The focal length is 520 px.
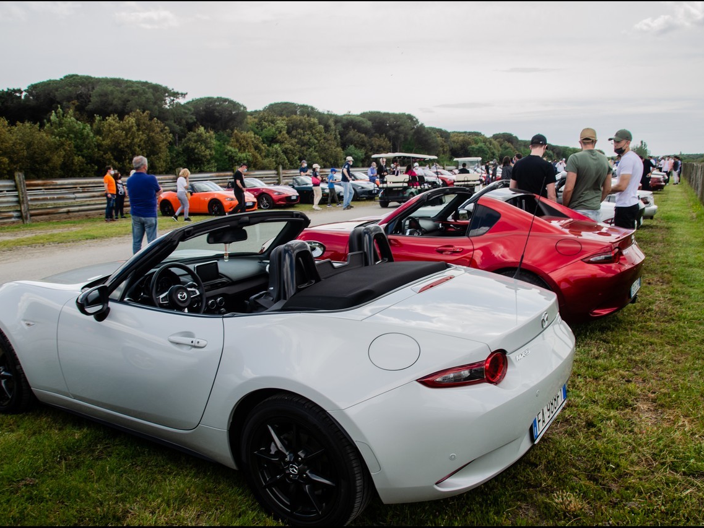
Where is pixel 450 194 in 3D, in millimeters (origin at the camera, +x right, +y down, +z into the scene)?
(1072, -756, 5696)

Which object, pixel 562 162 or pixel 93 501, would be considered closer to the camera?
pixel 93 501

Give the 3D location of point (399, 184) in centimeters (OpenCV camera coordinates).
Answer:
(181, -301, 1989)

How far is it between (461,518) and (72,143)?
32.0 metres

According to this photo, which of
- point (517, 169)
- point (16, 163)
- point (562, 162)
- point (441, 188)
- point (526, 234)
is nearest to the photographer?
point (526, 234)

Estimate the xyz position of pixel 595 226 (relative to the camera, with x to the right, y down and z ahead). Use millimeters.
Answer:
(2374, -369, 5094)

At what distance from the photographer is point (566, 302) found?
4340mm

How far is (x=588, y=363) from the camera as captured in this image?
4.03 meters

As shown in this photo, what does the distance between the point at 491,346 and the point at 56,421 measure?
2.85 metres

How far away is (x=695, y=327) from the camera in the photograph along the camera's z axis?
4.79m

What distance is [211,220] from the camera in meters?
3.04

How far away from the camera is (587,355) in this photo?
4.19 meters

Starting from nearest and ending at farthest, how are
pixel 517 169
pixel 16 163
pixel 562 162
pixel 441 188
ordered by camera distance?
pixel 441 188
pixel 517 169
pixel 16 163
pixel 562 162

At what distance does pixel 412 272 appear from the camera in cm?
284

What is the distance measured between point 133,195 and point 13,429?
637cm

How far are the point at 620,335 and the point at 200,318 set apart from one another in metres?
3.79

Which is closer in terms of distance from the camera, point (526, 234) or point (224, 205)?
point (526, 234)

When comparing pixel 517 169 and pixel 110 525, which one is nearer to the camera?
pixel 110 525

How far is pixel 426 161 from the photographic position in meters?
51.5

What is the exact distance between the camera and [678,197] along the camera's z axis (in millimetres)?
22362

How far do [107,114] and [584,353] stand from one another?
47.2 m

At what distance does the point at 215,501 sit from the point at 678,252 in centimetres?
865

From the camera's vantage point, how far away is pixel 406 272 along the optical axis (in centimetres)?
281
